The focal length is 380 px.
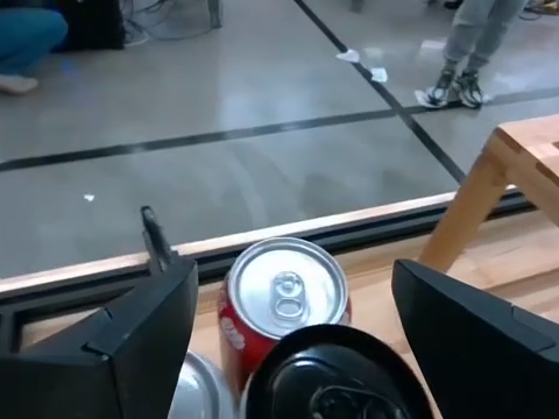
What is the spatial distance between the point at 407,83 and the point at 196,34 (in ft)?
4.885

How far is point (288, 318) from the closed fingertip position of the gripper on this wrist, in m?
0.062

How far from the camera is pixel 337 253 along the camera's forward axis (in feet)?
1.137

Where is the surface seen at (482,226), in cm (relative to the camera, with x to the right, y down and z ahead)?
(20.2, 1.7, 38.2)

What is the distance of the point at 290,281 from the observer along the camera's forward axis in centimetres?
17.9

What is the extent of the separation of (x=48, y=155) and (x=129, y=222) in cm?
61.1

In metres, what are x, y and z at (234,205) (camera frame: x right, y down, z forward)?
(-0.187, -0.017, 1.569)

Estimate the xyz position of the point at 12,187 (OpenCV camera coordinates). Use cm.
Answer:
(-112.6, -9.1, 153.4)

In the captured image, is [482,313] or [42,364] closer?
[42,364]

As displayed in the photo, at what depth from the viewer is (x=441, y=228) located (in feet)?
0.827

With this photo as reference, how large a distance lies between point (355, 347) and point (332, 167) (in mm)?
1698

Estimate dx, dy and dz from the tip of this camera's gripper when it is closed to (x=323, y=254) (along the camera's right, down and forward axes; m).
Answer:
(0.016, 0.003, 0.082)

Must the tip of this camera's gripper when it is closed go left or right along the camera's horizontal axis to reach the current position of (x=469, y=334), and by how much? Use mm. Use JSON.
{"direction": "right", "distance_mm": 31}

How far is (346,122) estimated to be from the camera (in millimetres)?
2057

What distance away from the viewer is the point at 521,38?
302.7 centimetres

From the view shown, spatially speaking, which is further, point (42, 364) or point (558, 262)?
point (558, 262)

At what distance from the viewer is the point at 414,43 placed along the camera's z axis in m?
2.839

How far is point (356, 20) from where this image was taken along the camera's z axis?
3.047 meters

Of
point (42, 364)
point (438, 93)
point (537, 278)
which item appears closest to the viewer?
point (42, 364)

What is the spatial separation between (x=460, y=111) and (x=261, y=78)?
1193 mm

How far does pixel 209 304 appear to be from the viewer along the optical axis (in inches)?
11.84

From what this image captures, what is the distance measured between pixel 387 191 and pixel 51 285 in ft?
5.137

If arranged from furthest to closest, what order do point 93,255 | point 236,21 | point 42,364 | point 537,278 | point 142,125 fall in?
point 236,21
point 142,125
point 93,255
point 537,278
point 42,364

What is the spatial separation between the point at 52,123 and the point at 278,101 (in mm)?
1191

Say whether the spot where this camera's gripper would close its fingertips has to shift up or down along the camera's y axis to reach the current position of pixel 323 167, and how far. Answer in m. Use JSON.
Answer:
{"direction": "up", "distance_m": 0.219}

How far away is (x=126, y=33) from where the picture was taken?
8.526 ft
